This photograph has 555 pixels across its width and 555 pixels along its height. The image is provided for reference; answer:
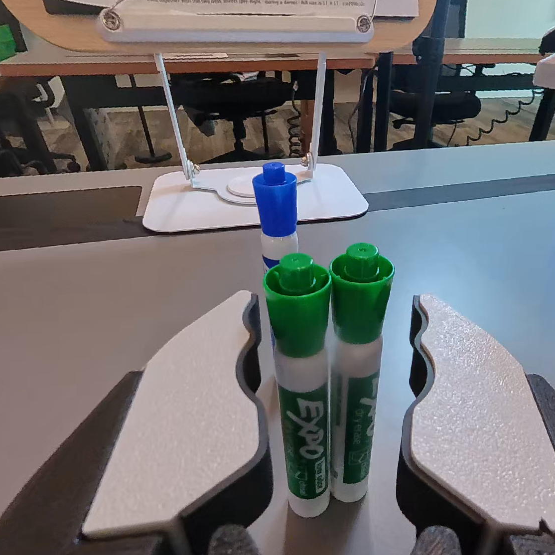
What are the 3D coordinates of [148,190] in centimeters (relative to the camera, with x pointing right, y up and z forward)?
(-14.1, 9.4, 50.4)

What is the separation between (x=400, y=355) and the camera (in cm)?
24.1

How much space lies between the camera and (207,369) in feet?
0.309

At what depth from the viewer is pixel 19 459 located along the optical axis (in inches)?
8.10

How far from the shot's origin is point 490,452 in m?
0.065

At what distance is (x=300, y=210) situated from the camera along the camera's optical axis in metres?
0.427

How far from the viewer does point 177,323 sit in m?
0.288

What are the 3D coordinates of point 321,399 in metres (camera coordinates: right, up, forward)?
(0.015, -0.040, 0.124)

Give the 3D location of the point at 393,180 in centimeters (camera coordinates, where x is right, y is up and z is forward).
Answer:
(14.8, 11.7, 49.7)

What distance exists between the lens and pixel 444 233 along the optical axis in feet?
1.226

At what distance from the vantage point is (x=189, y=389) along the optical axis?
88 millimetres

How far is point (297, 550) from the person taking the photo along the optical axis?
0.152 m
